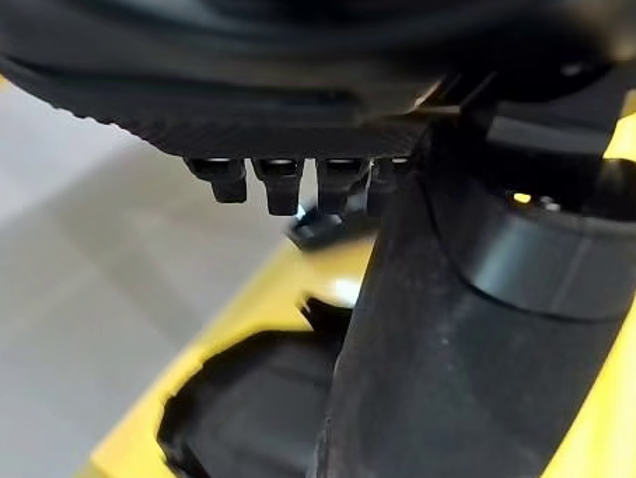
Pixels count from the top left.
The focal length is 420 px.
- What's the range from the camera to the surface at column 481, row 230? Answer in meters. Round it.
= 0.06
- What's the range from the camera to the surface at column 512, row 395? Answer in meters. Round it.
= 0.07
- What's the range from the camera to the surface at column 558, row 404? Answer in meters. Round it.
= 0.07
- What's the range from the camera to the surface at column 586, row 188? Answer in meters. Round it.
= 0.06
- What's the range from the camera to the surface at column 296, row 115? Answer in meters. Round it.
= 0.07
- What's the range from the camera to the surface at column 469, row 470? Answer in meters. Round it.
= 0.07
